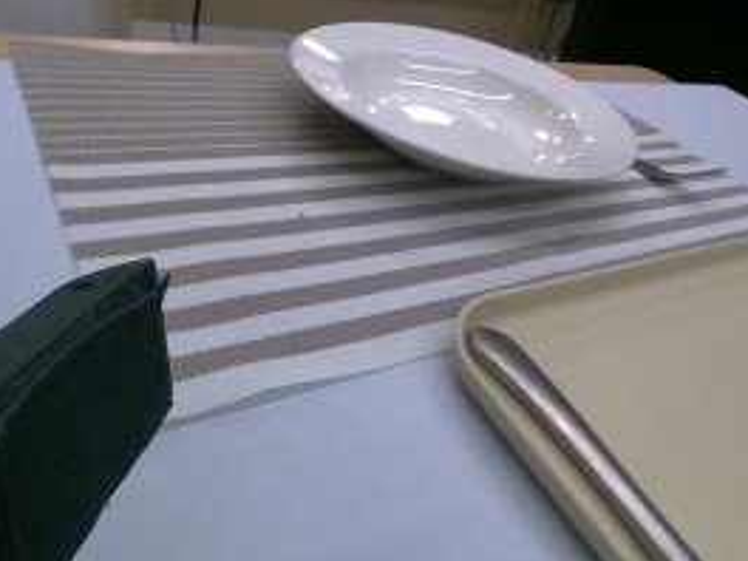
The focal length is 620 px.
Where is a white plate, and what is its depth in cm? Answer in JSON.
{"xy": [466, 106], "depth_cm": 42.3}
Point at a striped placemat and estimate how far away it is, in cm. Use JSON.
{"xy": [327, 247], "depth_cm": 26.7}
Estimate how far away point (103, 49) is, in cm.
41.5
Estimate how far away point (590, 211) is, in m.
0.36
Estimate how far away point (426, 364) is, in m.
0.22
